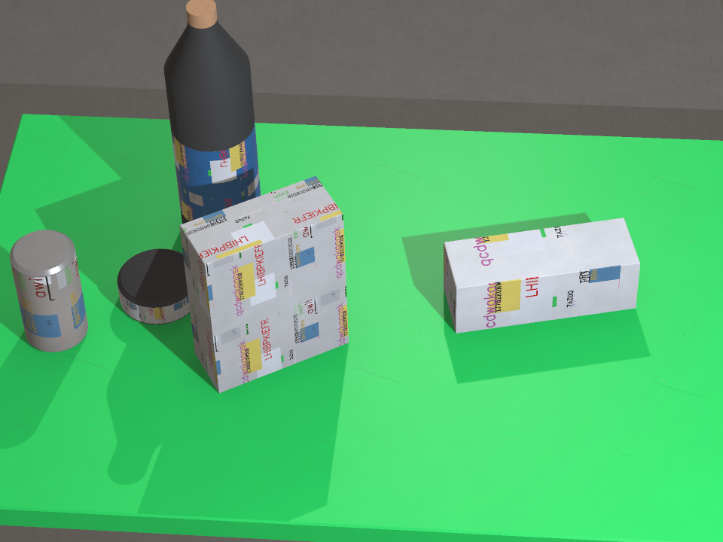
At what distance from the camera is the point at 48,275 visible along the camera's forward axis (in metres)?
2.132

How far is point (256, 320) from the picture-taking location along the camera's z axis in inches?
83.69

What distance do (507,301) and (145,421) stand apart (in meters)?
0.390

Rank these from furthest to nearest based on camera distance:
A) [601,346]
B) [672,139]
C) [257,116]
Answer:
[257,116] > [672,139] > [601,346]

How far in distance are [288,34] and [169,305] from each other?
1.371 metres

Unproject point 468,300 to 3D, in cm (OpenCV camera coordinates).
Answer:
(10.9, 3.1, 219.0)

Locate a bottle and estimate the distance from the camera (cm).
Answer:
(211, 116), 216.2 cm

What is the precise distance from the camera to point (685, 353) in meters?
2.197

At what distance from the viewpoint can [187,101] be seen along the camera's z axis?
2.153m

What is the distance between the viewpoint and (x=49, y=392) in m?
2.181

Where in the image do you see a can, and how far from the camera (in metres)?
[154, 287], 2.232 metres

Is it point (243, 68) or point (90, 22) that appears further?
point (90, 22)

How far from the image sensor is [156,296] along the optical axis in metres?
2.222

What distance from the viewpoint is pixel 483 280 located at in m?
2.180

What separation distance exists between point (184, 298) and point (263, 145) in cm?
27.5

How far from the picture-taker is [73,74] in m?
3.462

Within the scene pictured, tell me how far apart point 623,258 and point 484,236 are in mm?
146

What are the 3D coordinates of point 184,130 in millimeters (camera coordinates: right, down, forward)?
(-182, -144, 2188)

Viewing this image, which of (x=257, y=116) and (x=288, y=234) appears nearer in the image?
(x=288, y=234)
